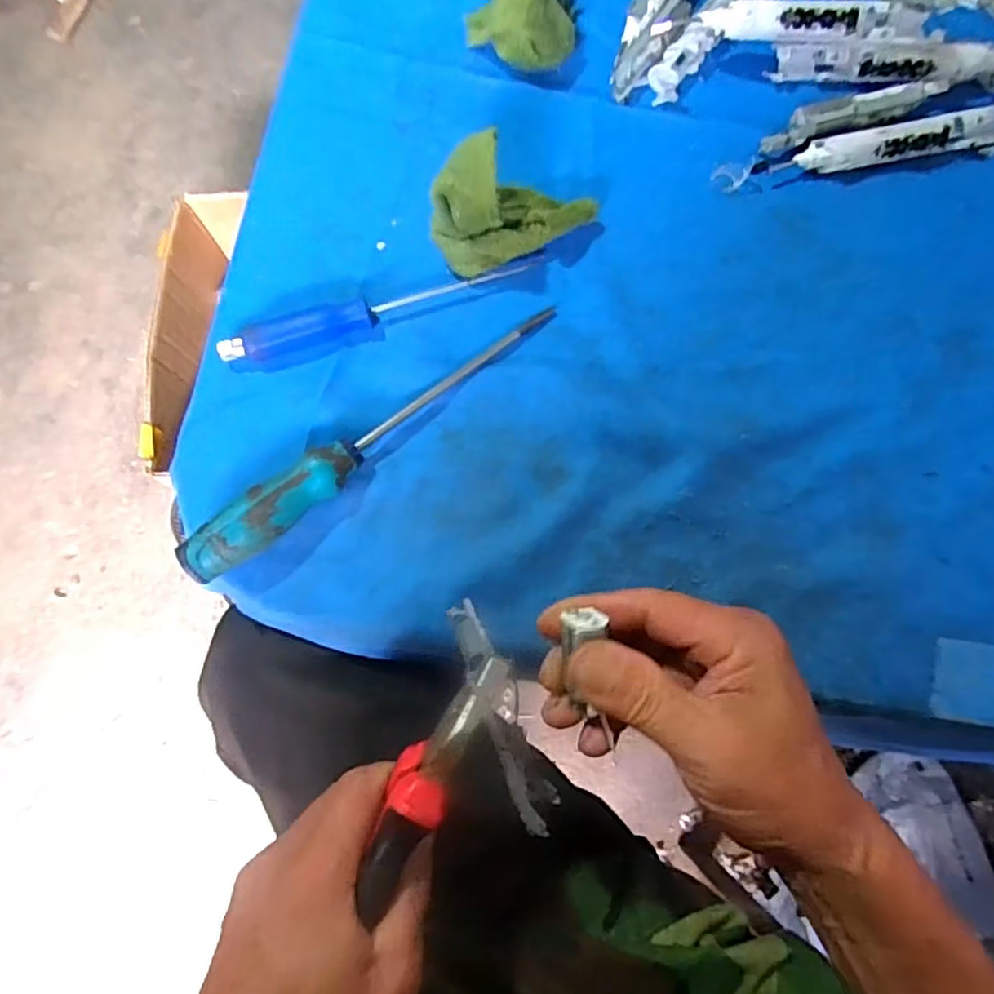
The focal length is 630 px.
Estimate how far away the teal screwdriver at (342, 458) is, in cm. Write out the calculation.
Edges: (184, 571), (549, 307)
Physical size across the view ≈ 25.3 cm
Size in the image = √((549 - 184)² + (571 - 307)²) = 450 px
Depth = focal length · physical size / size in the image = 630 · 25.3 / 450 = 35.4 cm
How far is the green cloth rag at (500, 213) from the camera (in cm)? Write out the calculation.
Edges: (455, 276), (592, 199)
Physical size across the view ≈ 9.3 cm
Size in the image = √((592 - 455)² + (276 - 199)²) = 157 px
Depth = focal length · physical size / size in the image = 630 · 9.3 / 157 = 37.3 cm
